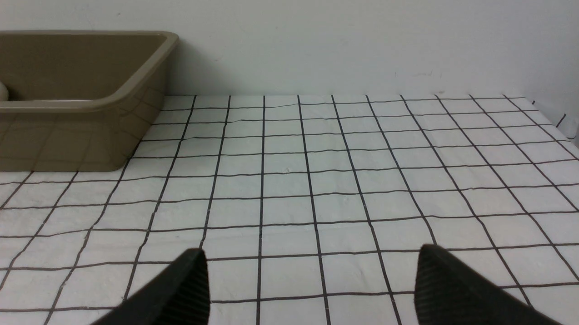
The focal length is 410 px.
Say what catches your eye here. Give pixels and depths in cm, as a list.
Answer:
- box (80, 135): 39.6 cm

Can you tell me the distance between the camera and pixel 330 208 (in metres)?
0.374

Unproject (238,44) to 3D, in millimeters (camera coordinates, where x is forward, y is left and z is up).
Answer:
(558, 68, 159)

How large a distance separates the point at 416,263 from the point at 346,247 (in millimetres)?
55

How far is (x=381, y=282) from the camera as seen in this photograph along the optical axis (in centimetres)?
30.0

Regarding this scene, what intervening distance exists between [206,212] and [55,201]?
14.6cm

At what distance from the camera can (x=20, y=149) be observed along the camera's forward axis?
1.364 ft

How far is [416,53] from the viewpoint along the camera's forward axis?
21.52 inches

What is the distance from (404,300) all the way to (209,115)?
35.6 centimetres

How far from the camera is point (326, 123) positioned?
20.42 inches

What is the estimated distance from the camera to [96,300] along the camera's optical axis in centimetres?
29.4

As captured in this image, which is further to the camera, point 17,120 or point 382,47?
point 382,47

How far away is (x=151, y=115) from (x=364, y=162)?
0.858 feet

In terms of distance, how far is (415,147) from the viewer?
462mm

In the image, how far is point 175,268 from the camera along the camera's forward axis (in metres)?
0.101

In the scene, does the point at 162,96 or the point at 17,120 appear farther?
the point at 162,96

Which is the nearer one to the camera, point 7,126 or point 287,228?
point 287,228

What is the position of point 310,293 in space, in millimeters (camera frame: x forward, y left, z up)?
(292, -15, -94)
